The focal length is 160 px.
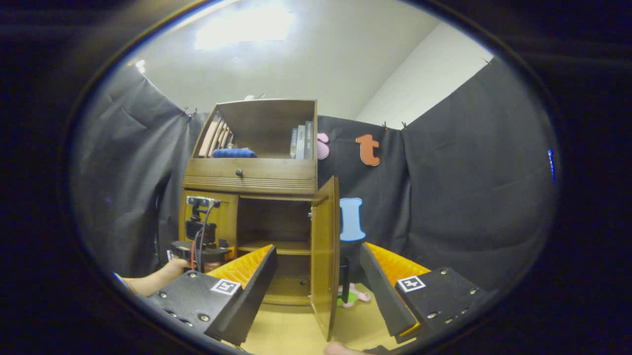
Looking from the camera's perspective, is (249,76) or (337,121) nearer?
(337,121)

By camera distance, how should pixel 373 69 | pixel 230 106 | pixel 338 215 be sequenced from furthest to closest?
pixel 373 69
pixel 230 106
pixel 338 215

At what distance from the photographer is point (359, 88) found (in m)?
2.063

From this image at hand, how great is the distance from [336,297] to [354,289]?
620 millimetres

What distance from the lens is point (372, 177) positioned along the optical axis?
1062 millimetres

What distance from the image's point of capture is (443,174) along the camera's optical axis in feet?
2.540

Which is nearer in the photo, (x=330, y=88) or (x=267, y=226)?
(x=267, y=226)

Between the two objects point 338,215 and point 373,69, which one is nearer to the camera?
point 338,215

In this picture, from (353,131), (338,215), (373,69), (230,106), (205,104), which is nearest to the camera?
(338,215)

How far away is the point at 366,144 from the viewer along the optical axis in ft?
3.752

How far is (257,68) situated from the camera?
62.62 inches

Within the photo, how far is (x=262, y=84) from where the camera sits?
6.272 feet

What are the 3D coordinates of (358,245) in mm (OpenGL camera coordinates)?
(261, -457, -889)

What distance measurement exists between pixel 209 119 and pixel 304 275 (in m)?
1.111

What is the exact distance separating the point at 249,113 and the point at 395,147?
1137mm

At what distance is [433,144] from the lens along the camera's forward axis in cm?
88.5

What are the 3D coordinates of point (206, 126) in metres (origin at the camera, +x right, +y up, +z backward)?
(-0.573, 0.321, -0.632)

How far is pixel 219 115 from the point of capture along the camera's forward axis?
2.588 feet

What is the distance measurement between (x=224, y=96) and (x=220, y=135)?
2.004m

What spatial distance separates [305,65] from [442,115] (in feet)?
6.184

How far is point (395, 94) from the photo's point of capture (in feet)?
5.132

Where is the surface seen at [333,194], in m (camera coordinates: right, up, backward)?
(0.030, -0.027, -0.291)

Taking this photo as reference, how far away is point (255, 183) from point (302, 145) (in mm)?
326
